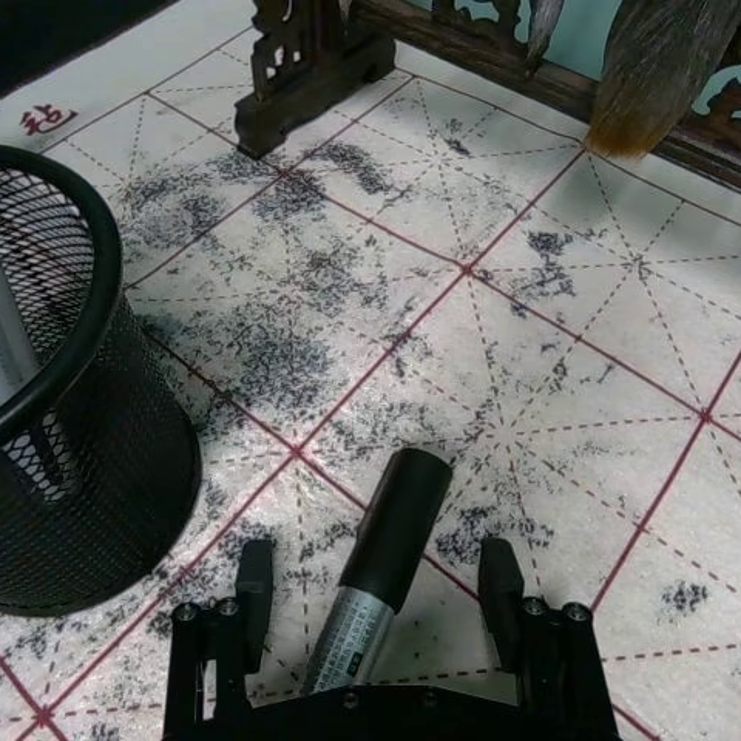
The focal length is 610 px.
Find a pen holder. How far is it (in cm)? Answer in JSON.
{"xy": [45, 502], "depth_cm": 12.7}
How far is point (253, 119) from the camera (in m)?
0.265
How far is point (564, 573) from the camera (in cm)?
17.8
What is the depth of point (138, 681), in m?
0.163
